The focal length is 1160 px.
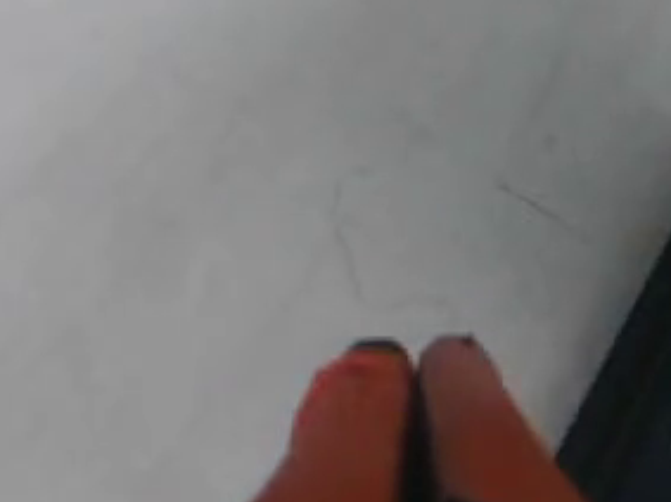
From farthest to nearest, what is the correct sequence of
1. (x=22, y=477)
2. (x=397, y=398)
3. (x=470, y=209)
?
(x=470, y=209) → (x=22, y=477) → (x=397, y=398)

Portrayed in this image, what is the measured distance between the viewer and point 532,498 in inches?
3.45

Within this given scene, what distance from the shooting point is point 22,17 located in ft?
0.616

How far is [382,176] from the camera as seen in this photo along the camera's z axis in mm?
198

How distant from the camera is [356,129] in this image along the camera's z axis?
19.8cm

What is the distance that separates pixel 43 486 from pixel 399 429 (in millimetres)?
96

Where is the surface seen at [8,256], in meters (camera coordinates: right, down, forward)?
(-0.049, 0.001, 0.182)

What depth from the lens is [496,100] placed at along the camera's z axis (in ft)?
0.672

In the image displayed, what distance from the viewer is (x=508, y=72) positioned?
206 millimetres

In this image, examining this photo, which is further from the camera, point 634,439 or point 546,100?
point 546,100

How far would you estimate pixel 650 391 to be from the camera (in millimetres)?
182

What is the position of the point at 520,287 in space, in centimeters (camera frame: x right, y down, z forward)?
(3.2, 0.6, 20.0)

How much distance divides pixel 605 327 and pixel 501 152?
0.035 m

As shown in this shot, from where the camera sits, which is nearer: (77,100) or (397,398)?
(397,398)

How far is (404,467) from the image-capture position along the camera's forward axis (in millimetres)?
98

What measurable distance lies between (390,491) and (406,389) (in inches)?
0.64

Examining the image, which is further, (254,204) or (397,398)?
(254,204)

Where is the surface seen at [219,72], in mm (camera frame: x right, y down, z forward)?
(-19, -30, 194)

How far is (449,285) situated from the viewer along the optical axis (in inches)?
7.77

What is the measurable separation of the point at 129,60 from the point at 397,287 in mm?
58

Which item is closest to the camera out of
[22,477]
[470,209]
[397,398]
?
[397,398]

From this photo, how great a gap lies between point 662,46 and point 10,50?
117 mm
